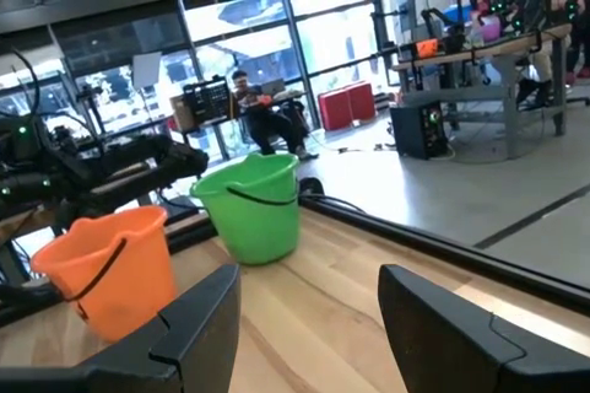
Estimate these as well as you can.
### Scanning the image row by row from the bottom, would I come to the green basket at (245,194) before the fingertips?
No.

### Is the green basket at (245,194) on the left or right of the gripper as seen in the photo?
For the green basket at (245,194), it's left.

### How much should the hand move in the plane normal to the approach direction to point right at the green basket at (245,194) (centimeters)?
In the gripper's own frame, pointing the fingers straight at the green basket at (245,194) calls for a shift of 6.1 cm to the left and 9.7 cm down.

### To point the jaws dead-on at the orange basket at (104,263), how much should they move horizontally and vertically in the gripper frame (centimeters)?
Move 20.5 cm to the left and 14.0 cm down.

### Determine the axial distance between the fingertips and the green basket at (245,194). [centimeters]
40.4 cm or so.

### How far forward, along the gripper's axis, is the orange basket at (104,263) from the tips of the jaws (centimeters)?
29.1 cm in the pointing direction.

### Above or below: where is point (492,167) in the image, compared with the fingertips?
In the image, point (492,167) is above the fingertips.

